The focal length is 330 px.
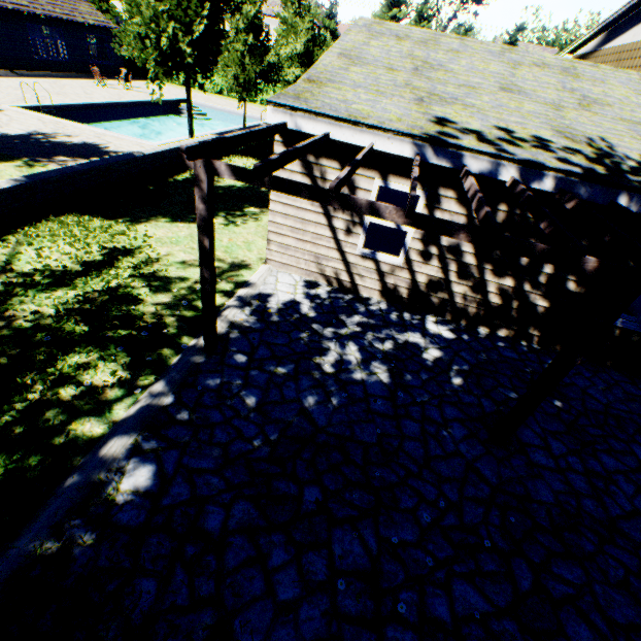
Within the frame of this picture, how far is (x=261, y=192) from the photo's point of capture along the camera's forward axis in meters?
12.3

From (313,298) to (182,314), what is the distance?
2725mm

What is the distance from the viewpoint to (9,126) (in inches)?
525

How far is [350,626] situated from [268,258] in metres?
6.70

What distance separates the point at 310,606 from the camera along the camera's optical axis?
3.20 metres

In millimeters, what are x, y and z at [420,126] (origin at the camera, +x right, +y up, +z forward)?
(1768, 3417, 5768)

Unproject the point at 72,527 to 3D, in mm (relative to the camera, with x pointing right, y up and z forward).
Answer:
(-2500, -2084, 3350)

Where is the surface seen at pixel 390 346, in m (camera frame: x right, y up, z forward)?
(1.37, -0.51, 6.49)

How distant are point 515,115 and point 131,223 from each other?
962 cm

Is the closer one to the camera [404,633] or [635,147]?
[404,633]

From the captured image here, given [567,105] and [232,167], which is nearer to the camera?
[232,167]

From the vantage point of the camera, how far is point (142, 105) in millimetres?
22927

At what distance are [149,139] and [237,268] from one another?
69.3 feet

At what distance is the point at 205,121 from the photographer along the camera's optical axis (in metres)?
26.9

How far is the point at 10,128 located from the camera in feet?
43.1

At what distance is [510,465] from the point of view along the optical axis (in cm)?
483

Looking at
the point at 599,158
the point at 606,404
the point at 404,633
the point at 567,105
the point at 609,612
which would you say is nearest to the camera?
the point at 404,633

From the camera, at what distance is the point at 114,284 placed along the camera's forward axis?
6.53 m

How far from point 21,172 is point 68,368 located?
9071mm

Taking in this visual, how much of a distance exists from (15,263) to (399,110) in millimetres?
8073

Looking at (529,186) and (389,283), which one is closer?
(529,186)

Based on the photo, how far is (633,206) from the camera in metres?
5.27

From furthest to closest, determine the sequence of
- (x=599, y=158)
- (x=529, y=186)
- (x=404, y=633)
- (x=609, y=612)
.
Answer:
(x=599, y=158)
(x=529, y=186)
(x=609, y=612)
(x=404, y=633)
